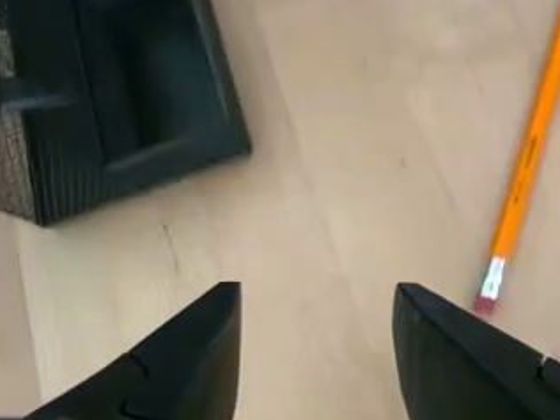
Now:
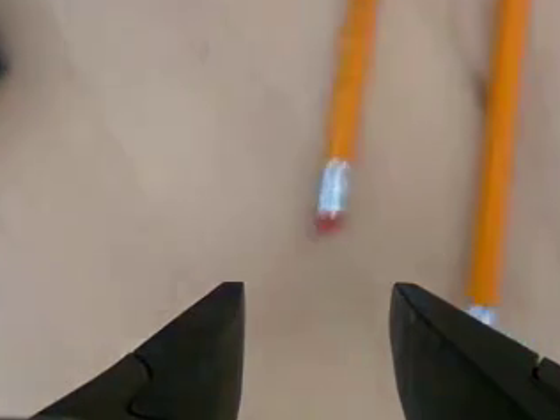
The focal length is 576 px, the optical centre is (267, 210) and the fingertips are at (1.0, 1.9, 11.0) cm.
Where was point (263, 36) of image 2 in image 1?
[450, 160]
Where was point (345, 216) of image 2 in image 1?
[499, 304]
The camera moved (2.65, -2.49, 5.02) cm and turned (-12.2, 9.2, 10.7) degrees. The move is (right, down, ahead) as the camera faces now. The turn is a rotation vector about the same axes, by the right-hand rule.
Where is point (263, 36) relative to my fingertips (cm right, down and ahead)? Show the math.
Same point in image 1: (450, 160)
Lens distortion: small
Corrected for the turn = (450, 160) rotated by (12.2, -9.2, -10.7) degrees = (335, 11)
Disparity in x = 335 − 263 = 72 px
Pixels from centre = 335 − 267 = 68 px
Depth = (focal length × move right − pixels from centre × move ahead) ÷ disparity = (576 × 2.65 − 68 × 5.02) ÷ 72 = (1526.4 − 341.36) ÷ 72 = 1185.04 ÷ 72 = 16.5 cm
Right of the camera = (x − centre x) × depth ÷ focal length = (263 − 267) × 16.5 ÷ 576 = -0.1 cm
Down from the camera = (y − centre y) × depth ÷ focal length = (36 − 210) × 16.5 ÷ 576 = -5.0 cm
Offset = (right, down, depth) − fingertips = (-0.1, -5.0, 16.5) − (1.0, 1.9, 11.0) = (-1.1, -6.9, 5.5) cm
Would closing now pinch that exact spot? no
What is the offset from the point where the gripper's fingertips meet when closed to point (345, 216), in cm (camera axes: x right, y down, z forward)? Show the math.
Same point in image 1: (499, 304)
Lens distortion: small
Corrected for the turn = (499, 304) rotated by (12.2, -9.2, -10.7) degrees = (398, 146)
Disparity in y = 146 − 216 = -70 px
Pixels from centre = 146 − 210 = -64 px
Depth = (focal length × move down − pixels from centre × move ahead) ÷ disparity = (576 × (-2.49) − (-64) × 5.02) ÷ (-70) = (-1434.24 − (-321.28)) ÷ (-70) = -1112.96 ÷ (-70) = 15.9 cm
Right of the camera = (x − centre x) × depth ÷ focal length = (345 − 267) × 15.9 ÷ 576 = 2.2 cm
Down from the camera = (y − centre y) × depth ÷ focal length = (216 − 210) × 15.9 ÷ 576 = 0.2 cm
Offset = (right, down, depth) − fingertips = (2.2, 0.2, 15.9) − (1.0, 1.9, 11.0) = (1.2, -1.7, 4.9) cm
Would closing now pinch that exact spot? no
